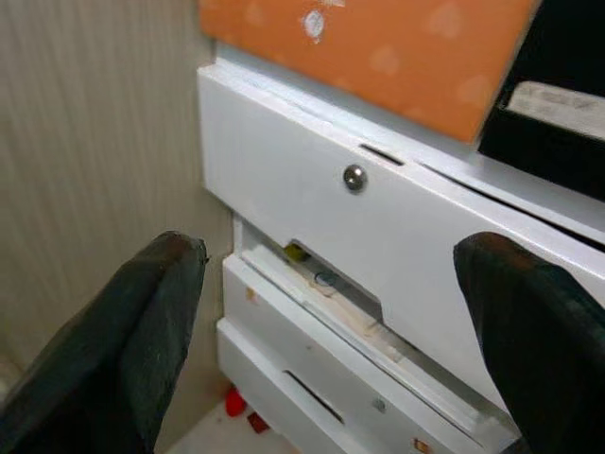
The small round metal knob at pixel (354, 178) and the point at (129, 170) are 21.2 cm apart.
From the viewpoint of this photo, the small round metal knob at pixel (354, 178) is 27.8 cm away.
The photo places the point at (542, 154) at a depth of 20.3 cm.
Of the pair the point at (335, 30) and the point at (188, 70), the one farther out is the point at (188, 70).
